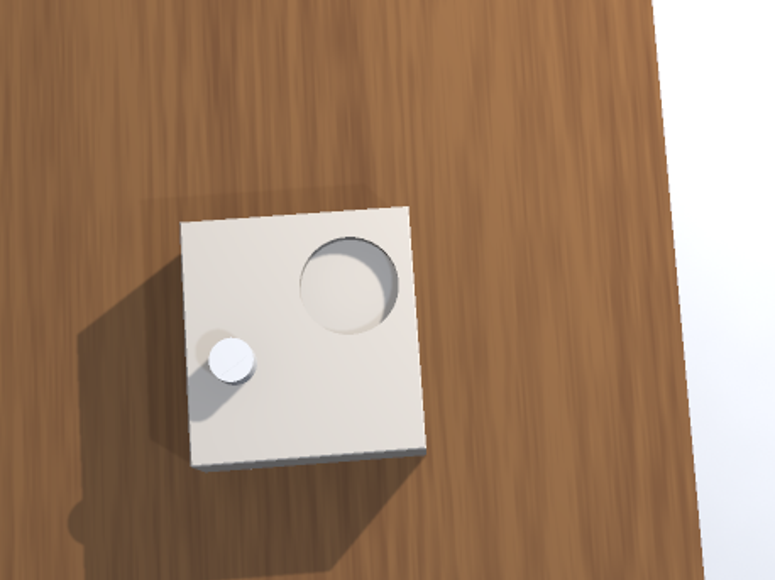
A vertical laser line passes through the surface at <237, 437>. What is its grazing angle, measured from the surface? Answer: 90 degrees
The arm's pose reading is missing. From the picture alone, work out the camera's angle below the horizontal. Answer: 80 degrees
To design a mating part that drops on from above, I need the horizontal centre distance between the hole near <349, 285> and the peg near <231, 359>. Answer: 0.047 m
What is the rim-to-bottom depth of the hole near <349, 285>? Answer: 0.005 m
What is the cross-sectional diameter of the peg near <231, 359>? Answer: 0.015 m
